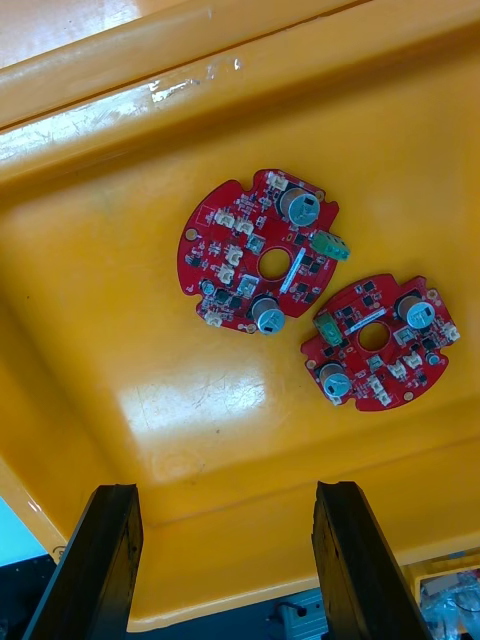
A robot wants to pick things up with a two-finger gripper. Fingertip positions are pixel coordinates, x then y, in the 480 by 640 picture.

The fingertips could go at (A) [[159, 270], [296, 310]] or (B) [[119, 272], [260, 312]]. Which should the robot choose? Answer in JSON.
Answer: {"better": "A", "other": "finger_hits_object"}

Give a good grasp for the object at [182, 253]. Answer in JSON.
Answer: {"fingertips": [[171, 215], [287, 318]]}

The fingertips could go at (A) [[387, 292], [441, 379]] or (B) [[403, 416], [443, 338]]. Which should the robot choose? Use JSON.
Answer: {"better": "A", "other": "finger_hits_object"}

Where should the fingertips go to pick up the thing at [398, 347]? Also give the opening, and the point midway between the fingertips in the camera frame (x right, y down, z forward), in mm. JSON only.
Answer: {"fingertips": [[331, 300], [342, 414]], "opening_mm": 88, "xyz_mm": [69, 33, 251]}

